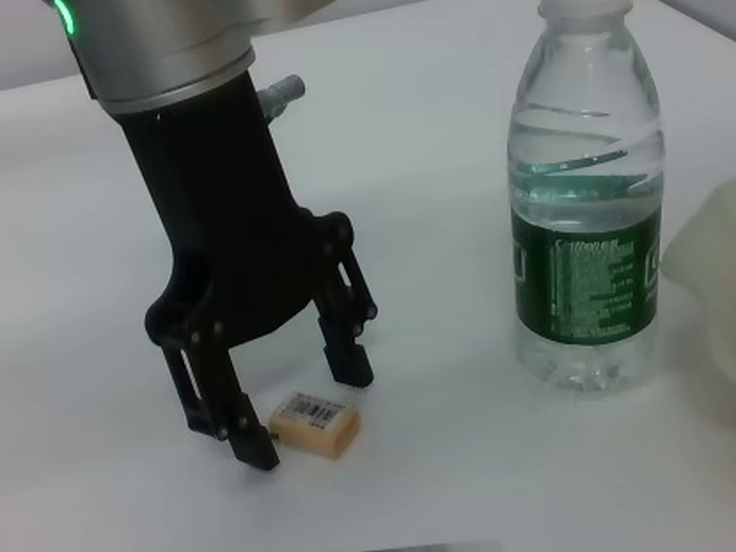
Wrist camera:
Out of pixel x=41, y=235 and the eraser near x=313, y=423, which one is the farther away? pixel x=41, y=235
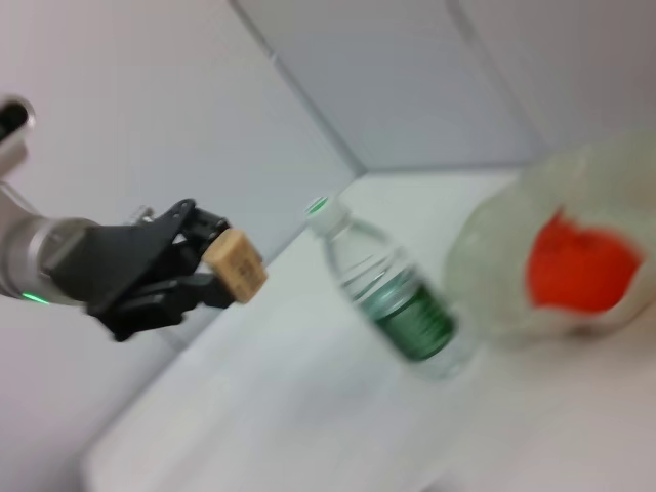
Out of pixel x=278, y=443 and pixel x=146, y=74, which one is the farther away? pixel x=146, y=74
